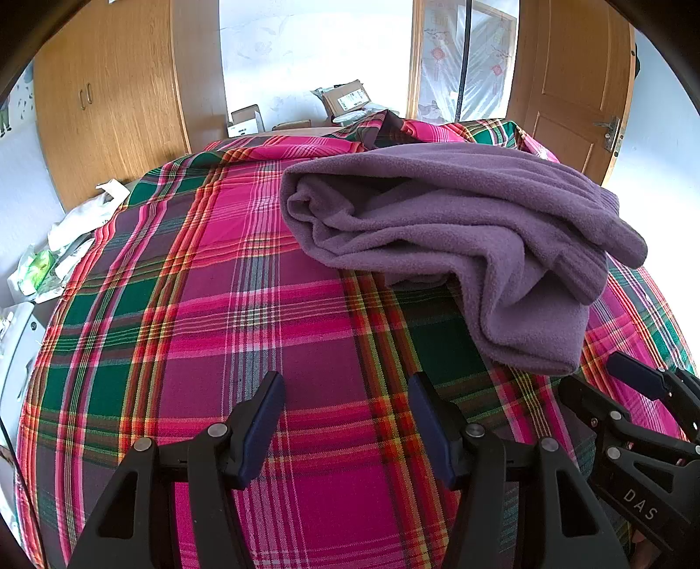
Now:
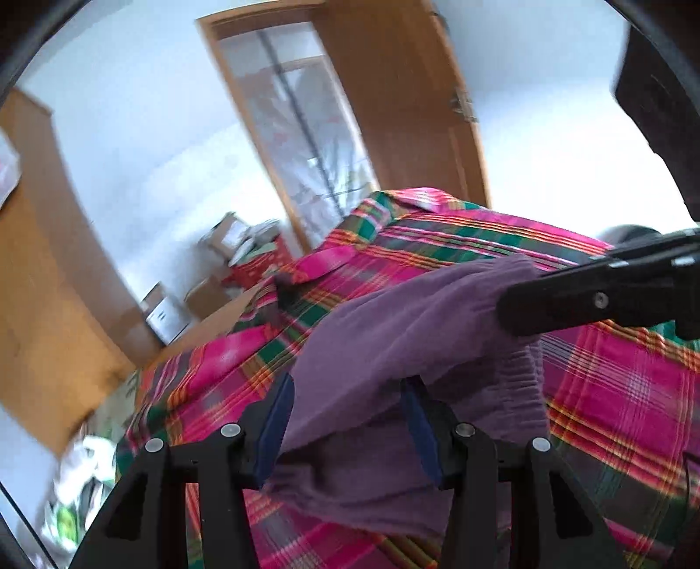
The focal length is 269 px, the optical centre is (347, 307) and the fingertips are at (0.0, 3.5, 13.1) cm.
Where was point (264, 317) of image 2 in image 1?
[360, 137]
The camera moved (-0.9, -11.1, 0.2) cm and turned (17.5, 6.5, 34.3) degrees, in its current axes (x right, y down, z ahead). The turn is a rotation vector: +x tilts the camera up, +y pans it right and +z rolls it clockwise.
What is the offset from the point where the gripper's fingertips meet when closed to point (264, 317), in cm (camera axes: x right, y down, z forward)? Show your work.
In image 1: (360, 137)
Lens distortion: too large to triangulate
Estimated depth ≈ 36.2 cm
Right of the camera ≈ -11.5 cm
Down from the camera ≈ 1.4 cm
Offset = (right, down, depth) − fingertips = (-11.5, 1.4, 36.2) − (0.0, 3.5, 13.1) = (-11.5, -2.1, 23.1) cm
Is that point where the fingertips would close? no
